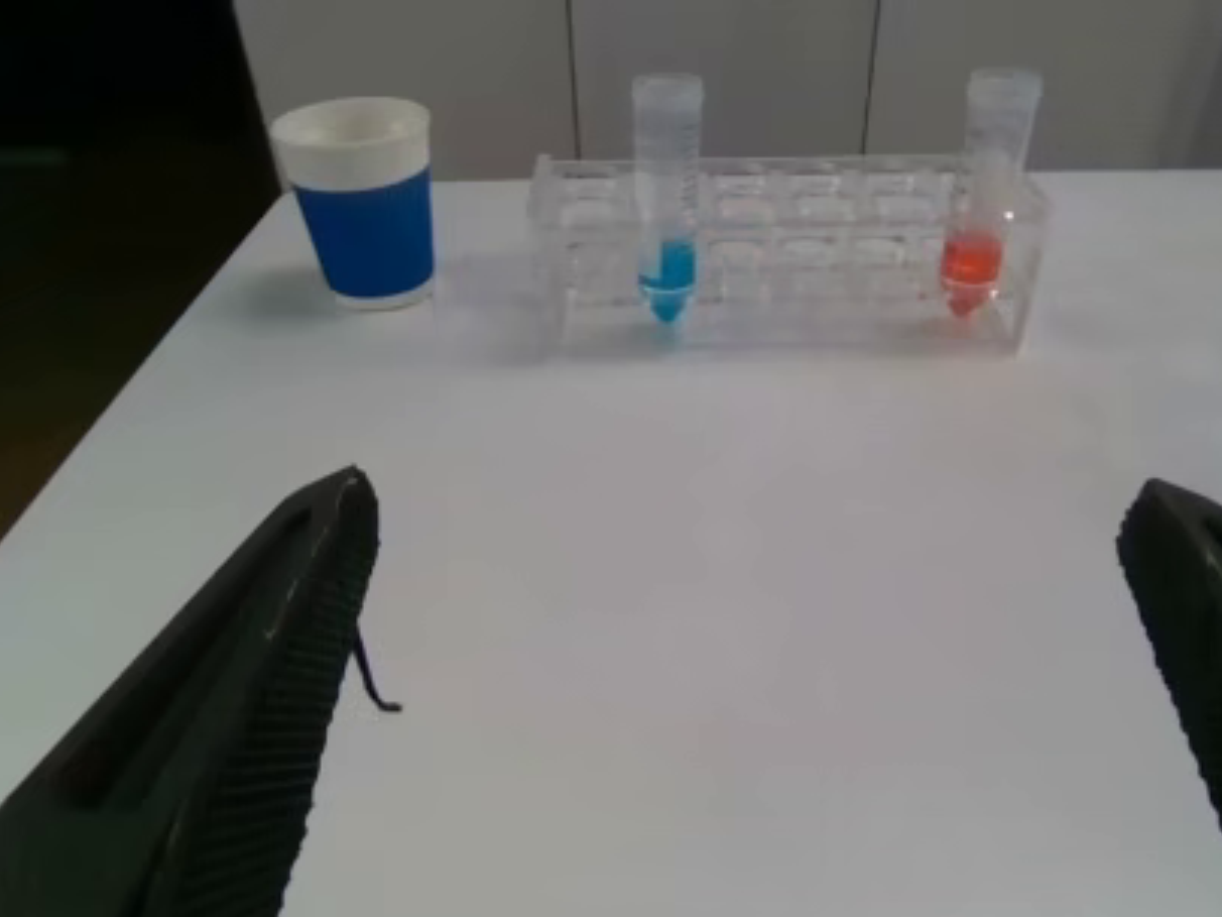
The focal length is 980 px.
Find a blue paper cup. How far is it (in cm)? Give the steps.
Pixel: (355, 155)
Opposite edges: (349, 101), (358, 307)
Apparent size = sqrt((358 - 349)^2 + (307 - 101)^2) = 206 px
True size ≈ 10.6 cm
Distance from the camera = focal length * true size / apparent size = 980 * 10.6 / 206 = 50.4 cm
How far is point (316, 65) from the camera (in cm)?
120.8
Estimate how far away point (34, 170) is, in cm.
290.2
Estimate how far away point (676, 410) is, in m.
0.44
